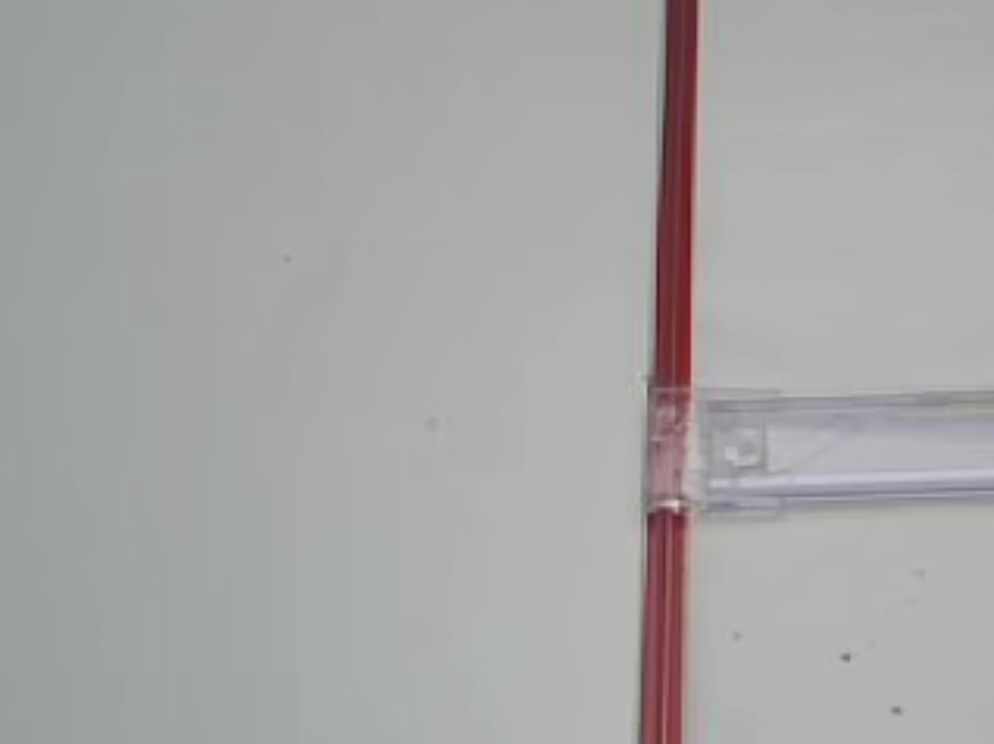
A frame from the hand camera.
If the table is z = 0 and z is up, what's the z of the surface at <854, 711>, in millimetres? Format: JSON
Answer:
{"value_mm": 0}
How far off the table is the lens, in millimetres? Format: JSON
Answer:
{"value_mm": 328}
